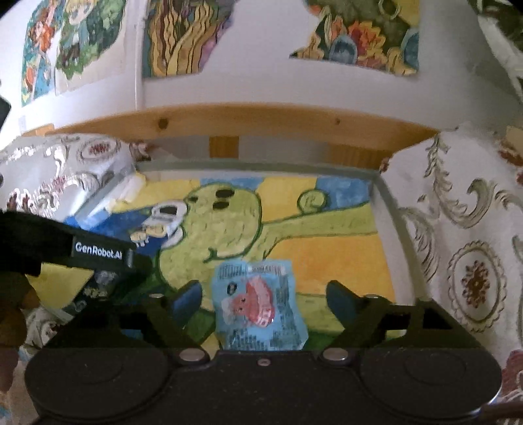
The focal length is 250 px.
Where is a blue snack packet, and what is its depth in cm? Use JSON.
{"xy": [257, 310], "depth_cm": 16.0}
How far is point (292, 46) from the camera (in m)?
0.34
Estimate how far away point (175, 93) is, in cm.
39.4
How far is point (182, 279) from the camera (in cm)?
20.2
